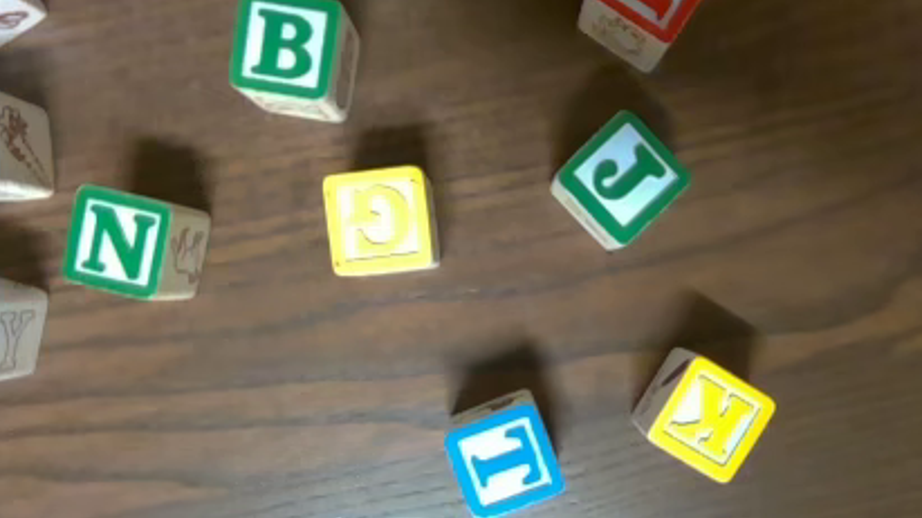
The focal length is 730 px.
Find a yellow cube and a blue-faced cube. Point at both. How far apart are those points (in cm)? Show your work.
Yellow cube: pixel (377, 200), depth ≈ 21.8 cm
Blue-faced cube: pixel (499, 440), depth ≈ 22.3 cm
Offset across the image ≈ 8.1 cm
Depth offset = 22.3 - 21.8 = 0.5 cm
Distance = √(offset across the image² + depth offset²) = √(8.1² + 0.5²) = 8.1 cm
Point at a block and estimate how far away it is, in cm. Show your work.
Position in the image: (622, 178)
Opposite edges: (584, 146), (656, 217)
Size in the image = √((656 - 584)² + (217 - 146)²) = 101 px
Actual size ≈ 3.0 cm
Distance from the camera = focal length · actual size / size in the image = 730 · 3.0 / 101 = 21.7 cm
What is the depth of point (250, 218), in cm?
24.8
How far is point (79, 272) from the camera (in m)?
0.218
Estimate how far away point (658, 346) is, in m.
0.252
